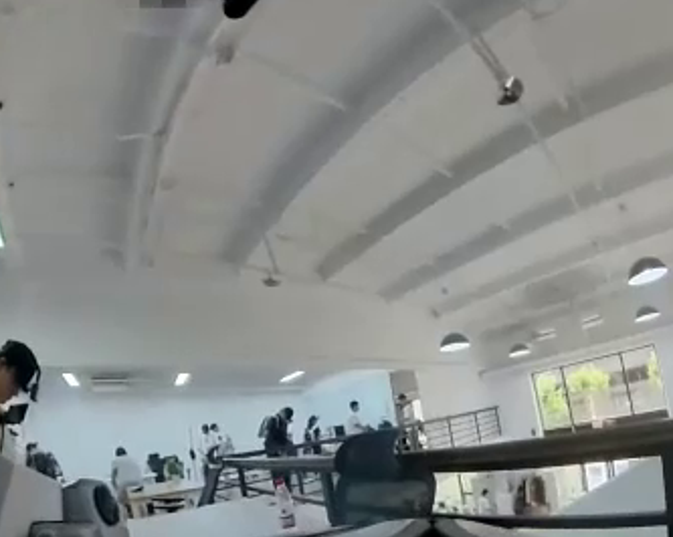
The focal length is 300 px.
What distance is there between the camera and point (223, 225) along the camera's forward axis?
12.603 feet

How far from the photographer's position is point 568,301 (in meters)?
4.580

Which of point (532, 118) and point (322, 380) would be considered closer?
point (532, 118)

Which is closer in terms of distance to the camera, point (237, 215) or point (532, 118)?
point (532, 118)

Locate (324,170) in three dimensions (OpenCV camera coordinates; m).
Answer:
(-0.139, -0.968, 3.216)

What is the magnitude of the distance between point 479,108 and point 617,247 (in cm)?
314.1

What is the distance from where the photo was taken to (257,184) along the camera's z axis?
11.159ft

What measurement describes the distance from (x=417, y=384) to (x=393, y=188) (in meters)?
3.071

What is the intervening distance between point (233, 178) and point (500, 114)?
2.655 metres

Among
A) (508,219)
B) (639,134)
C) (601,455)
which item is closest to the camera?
(601,455)

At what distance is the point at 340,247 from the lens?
15.548 feet

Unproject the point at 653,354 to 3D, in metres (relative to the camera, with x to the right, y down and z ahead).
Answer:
(4.950, 1.009, 3.049)

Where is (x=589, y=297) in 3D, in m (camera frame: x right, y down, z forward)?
(4.432, 0.247, 4.306)

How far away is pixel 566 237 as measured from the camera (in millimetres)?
3928

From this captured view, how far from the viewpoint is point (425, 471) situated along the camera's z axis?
2.317ft

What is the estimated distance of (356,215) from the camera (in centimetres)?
415.3

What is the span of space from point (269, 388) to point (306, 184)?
141.17 inches

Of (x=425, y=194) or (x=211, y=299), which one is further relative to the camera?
(x=211, y=299)

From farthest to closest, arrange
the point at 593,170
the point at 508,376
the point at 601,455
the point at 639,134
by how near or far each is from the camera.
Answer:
the point at 508,376 → the point at 593,170 → the point at 639,134 → the point at 601,455

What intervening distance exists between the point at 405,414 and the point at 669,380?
14.828 feet

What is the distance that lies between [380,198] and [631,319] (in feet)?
14.874

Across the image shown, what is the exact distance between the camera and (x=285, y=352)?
4705mm

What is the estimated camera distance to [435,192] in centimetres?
362.2
